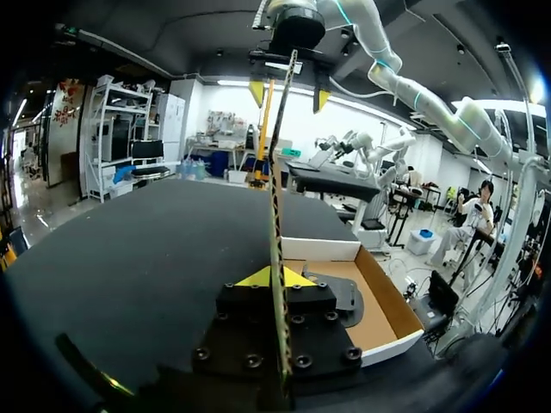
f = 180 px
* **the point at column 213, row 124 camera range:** 451cm
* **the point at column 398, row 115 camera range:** 396cm
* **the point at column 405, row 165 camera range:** 142cm
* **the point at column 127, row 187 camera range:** 212cm
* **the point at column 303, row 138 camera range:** 458cm
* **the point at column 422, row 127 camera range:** 396cm
